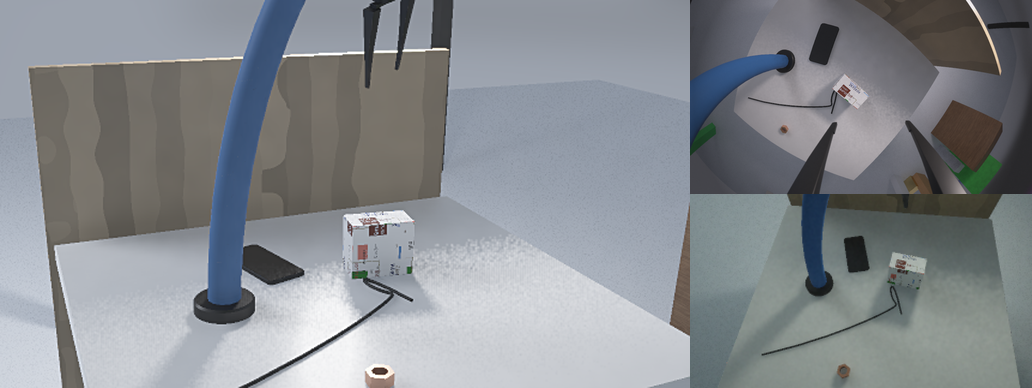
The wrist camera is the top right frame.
Which of the two, the phone seen at (824, 43) or the nut seen at (783, 129), is further from the camera?
The farther one is the nut.
Tell me how far into the scene the box seen at (850, 91) sits, measured from the camera.
It's roughly 37.4 cm from the lens.
Is point (794, 38) nearer to the point the photo was taken from than point (847, 147)? True or false?
true
need distance the box seen at (850, 91) to the nut seen at (783, 129)
Somewhere around 37.1 cm.
how far between point (840, 184) and the phone seen at (824, 43)
Approximately 181.2 cm.
Is it point (900, 49) or point (840, 184) that's closer to the camera?
Point (900, 49), it seems.
What's the length of the vector from point (847, 147) to point (900, 49)?
The distance is about 48.8 cm.
How far would I have to move to get from point (804, 139) to point (841, 15) in a straight line?
Somewhere around 54.4 cm.
